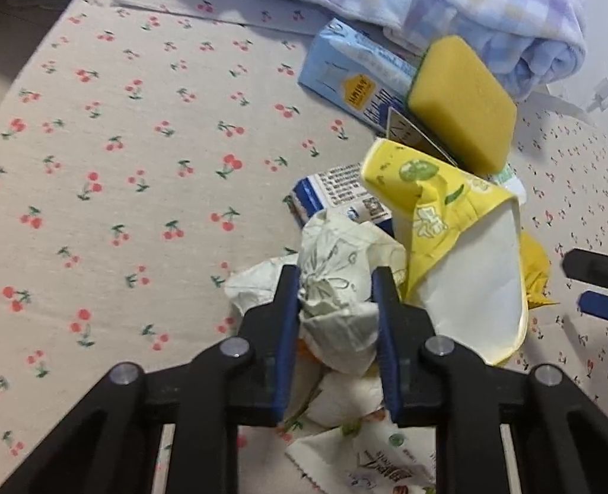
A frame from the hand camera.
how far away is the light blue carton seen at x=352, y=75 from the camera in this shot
Around 24.2 centimeters.
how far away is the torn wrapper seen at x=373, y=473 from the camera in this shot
Around 15.0 centimeters.
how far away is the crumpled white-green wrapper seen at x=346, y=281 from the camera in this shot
Around 11.4 centimeters.
